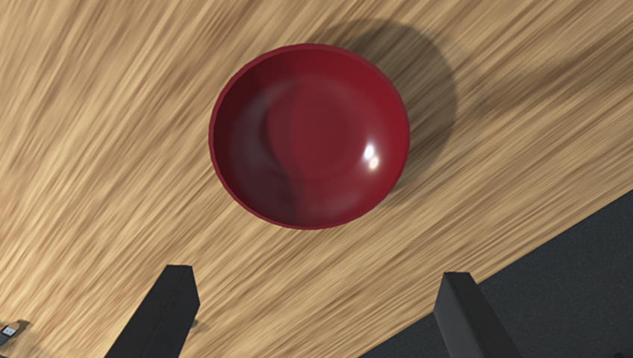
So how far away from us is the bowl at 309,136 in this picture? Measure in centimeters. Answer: ~23.1 cm
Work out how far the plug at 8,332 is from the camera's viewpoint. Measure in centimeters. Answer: ~31.7 cm
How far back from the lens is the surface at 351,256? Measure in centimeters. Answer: ~29.7 cm
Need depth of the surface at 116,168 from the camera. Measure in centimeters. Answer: ~24.2 cm
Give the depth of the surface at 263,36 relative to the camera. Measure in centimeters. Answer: ~20.0 cm
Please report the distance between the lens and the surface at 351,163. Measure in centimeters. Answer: ~24.1 cm
